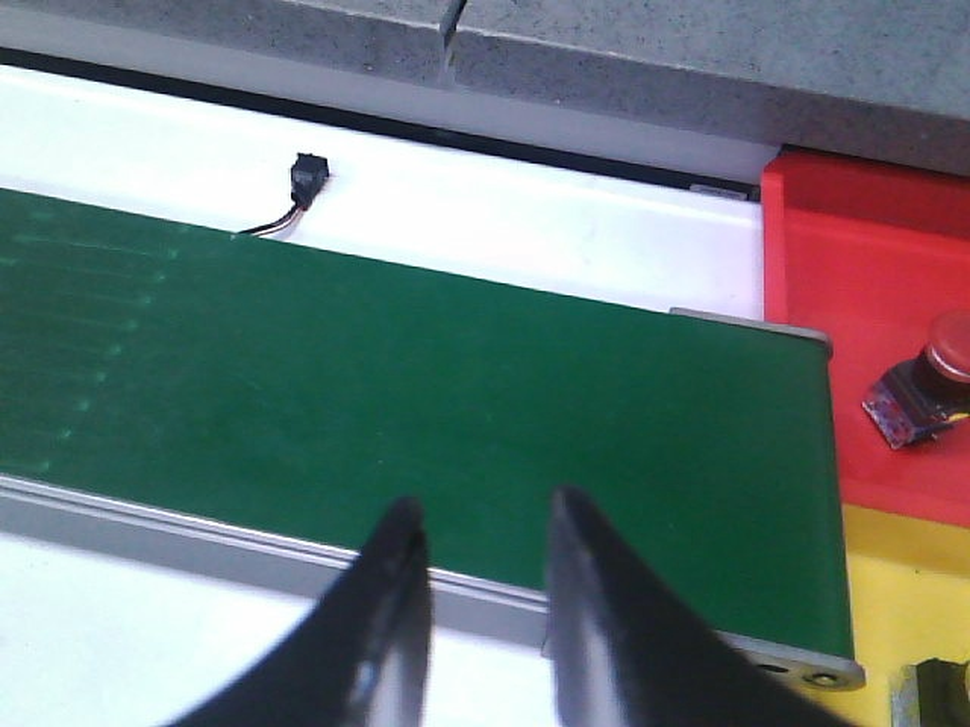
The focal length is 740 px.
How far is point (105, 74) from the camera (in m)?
0.554
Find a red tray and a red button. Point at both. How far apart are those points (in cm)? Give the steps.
Red tray: at (867, 238), depth: about 50.2 cm
Red button: at (948, 349), depth: about 35.4 cm
Gap in the image plane: about 8.3 cm
Depth gap = 50.2 - 35.4 = 14.8 cm
Straight-line distance = sqrt(gap in the image plane^2 + depth gap^2) = sqrt(8.3^2 + 14.8^2) = 17.0 cm
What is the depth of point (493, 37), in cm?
45.2
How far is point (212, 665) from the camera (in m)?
0.326
